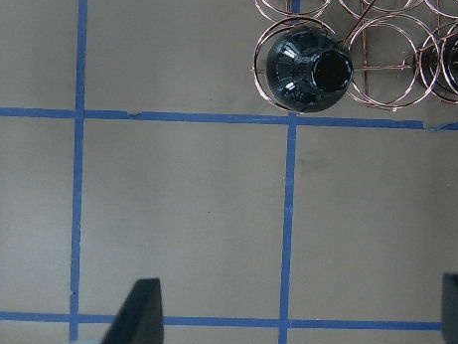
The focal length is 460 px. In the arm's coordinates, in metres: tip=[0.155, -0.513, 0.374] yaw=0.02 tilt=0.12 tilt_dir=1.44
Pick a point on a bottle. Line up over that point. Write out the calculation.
Bottle: at (309, 67)
Spot straight below the gripper: (270, 173)
Gap right in the image ~ 0.018 m
Gap up in the image ~ 0.092 m
Image right, in the arm's axes = (cos(yaw), sin(yaw)) = (cos(0.02), sin(0.02)) = (1.000, 0.020)
Image up, in the arm's axes = (-sin(yaw), cos(yaw)) = (-0.020, 1.000)
Move = gap right * image right + gap up * image up = 0.018 * (1.000, 0.020) + 0.092 * (-0.020, 1.000) = (0.016, 0.092) m
New position = tip + move = (0.155, -0.513) + (0.016, 0.092) = (0.171, -0.421) m
Distance to move = sqrt(0.016**2 + 0.092**2) = 0.093 m
Already lined up (within 0.02 m)? 0.093 >= 0.02, so no
